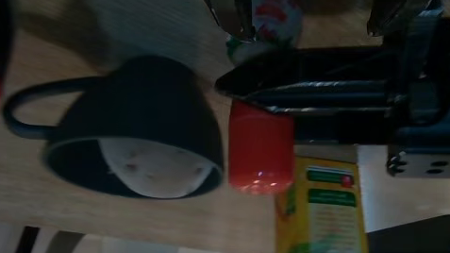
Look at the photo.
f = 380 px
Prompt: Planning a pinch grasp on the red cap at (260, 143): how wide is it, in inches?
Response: Looks like 1.1 inches.

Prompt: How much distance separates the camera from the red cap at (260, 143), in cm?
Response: Maybe 15.1 centimetres.

